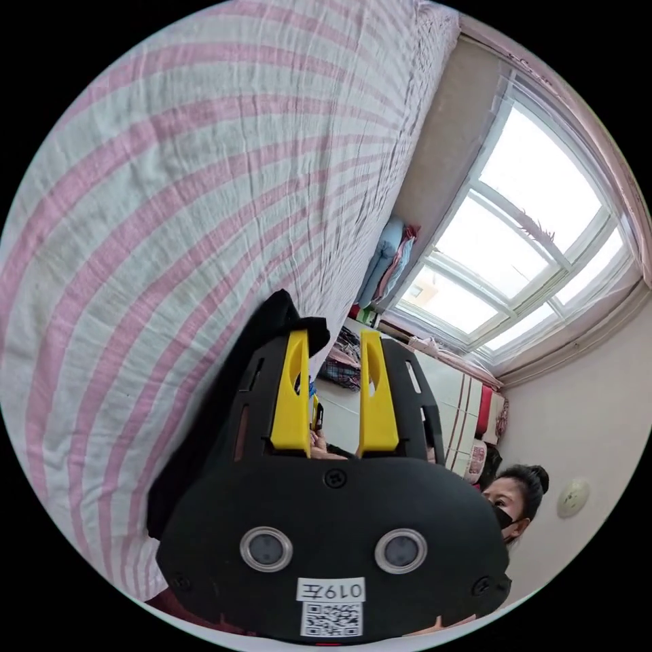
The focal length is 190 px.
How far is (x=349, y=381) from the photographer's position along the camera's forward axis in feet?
5.292

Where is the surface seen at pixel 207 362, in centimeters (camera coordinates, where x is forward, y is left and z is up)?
(12.6, 9.2, -2.4)

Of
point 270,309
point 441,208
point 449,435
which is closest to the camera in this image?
point 270,309

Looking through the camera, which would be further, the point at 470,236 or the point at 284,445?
the point at 470,236

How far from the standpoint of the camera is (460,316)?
6.728ft

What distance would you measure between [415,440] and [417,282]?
6.890ft

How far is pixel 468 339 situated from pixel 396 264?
195.4 cm

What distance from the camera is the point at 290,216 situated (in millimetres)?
150

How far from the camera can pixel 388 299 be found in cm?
200.0

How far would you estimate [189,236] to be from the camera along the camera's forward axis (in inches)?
2.85

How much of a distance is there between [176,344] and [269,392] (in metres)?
0.068

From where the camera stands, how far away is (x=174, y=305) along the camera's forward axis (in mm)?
82

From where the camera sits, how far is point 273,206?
4.79 inches

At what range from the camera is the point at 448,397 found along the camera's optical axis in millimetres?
1739

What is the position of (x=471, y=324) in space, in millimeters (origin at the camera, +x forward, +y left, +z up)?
(2070, -1847, 66)

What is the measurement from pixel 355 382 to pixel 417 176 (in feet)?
5.308

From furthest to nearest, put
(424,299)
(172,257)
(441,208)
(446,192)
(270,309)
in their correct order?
(424,299), (441,208), (446,192), (270,309), (172,257)

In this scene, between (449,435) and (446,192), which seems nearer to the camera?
(446,192)

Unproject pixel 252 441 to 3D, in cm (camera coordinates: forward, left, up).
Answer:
(6.1, 2.8, -4.2)

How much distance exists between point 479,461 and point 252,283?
2601 mm

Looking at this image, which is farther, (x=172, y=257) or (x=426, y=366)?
(x=426, y=366)

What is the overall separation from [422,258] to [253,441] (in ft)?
5.681

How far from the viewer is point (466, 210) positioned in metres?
1.082
